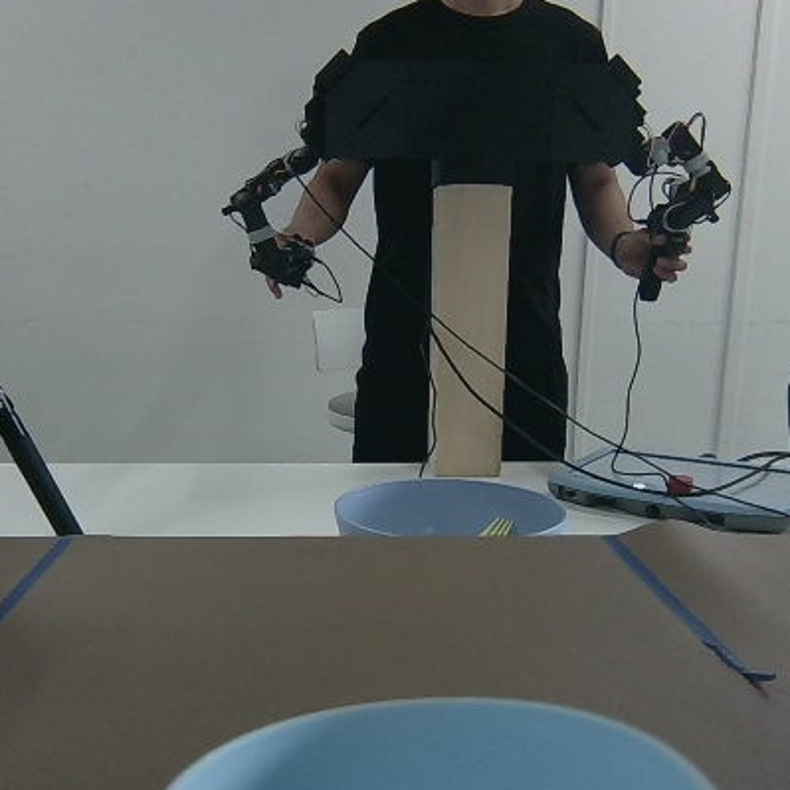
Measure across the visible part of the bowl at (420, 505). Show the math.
Physical span ~ 19.6 cm
Edges: (335, 506), (563, 506)
Span in pixels = 563 - 335 = 228 px
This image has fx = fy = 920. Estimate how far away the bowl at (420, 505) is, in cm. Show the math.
Distance = focal length * physical span / span in pixels = 920 * 19.6 / 228 = 79.1 cm
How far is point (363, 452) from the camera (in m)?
1.68
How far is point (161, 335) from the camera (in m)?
2.45
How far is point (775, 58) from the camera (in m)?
2.41
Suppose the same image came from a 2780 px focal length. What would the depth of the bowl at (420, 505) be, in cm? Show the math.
Distance = focal length * physical span / span in pixels = 2780 * 19.6 / 228 = 239.0 cm
